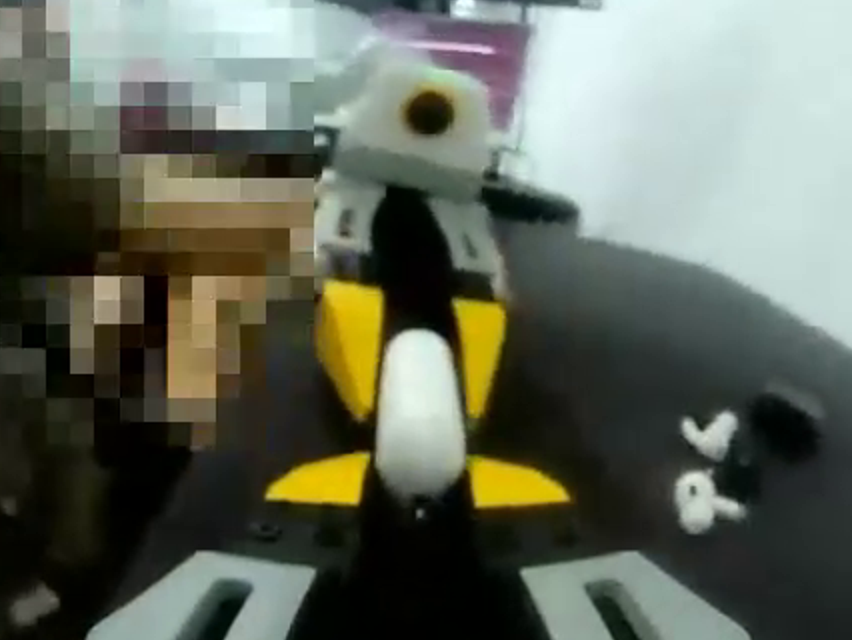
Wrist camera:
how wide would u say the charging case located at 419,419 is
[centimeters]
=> It measures about 2.3 centimeters.
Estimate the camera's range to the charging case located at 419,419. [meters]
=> Depth: 0.105 meters.
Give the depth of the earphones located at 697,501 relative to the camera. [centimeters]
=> I'd say 10.5 centimeters.
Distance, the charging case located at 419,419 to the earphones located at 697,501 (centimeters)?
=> That's roughly 10.3 centimeters.
